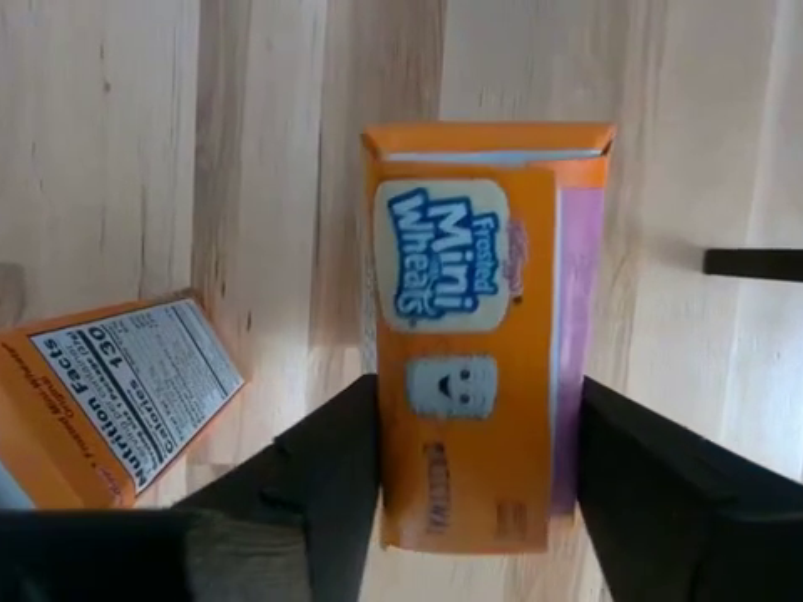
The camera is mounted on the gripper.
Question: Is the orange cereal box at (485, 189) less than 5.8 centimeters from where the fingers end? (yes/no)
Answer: Yes

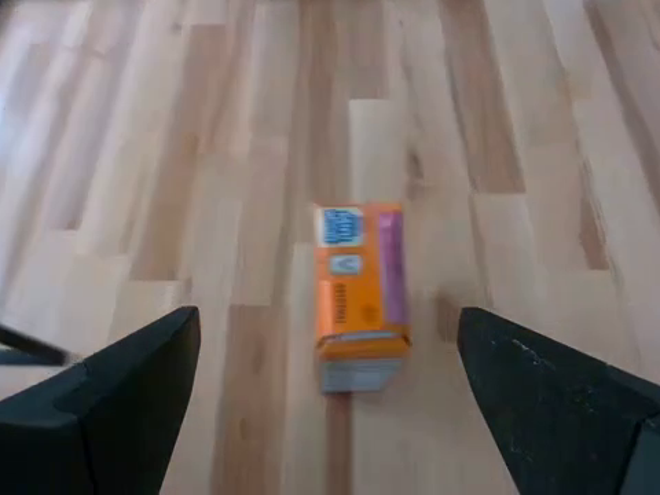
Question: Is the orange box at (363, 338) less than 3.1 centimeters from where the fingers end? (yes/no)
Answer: No

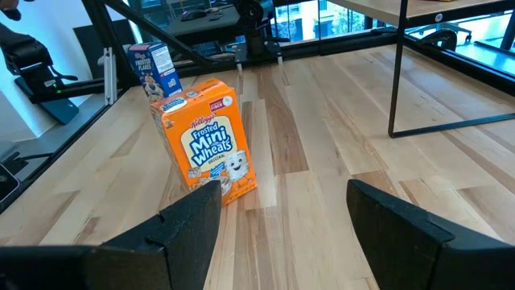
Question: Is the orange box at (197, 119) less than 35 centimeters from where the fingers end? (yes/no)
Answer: Yes

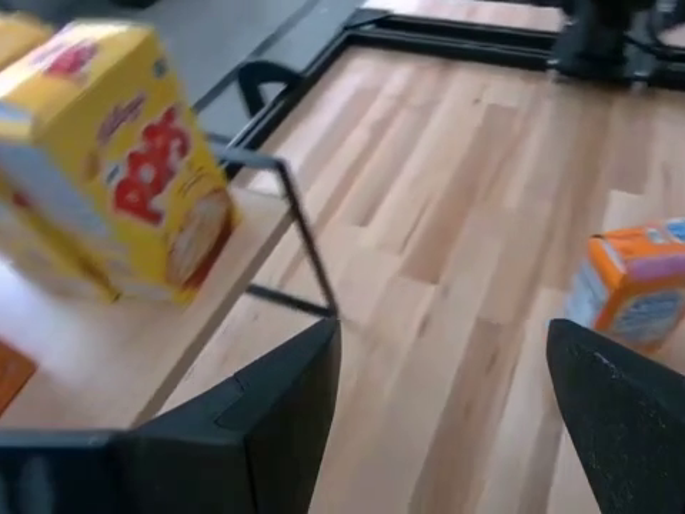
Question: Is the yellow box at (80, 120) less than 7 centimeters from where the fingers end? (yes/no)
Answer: No

